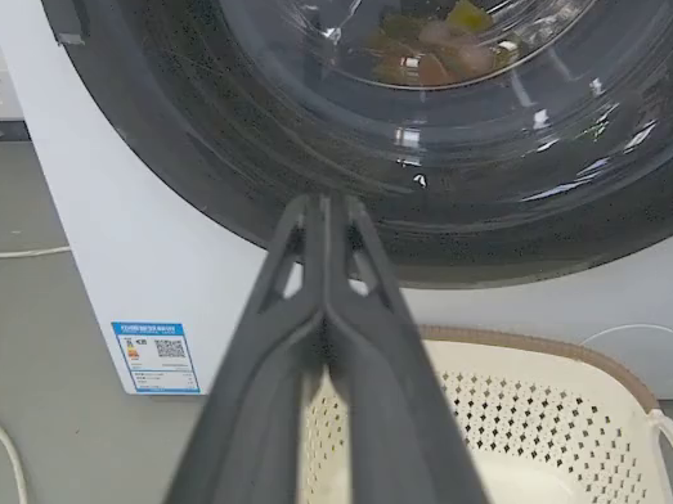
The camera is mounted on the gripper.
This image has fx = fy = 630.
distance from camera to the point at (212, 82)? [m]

~0.413 m.

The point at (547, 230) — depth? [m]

~0.455 m.

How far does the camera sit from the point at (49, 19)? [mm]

~366 mm.

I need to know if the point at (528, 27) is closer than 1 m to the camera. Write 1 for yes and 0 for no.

1

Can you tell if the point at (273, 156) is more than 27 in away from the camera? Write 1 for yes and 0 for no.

0

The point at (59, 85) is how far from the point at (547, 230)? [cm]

~36.4 cm.

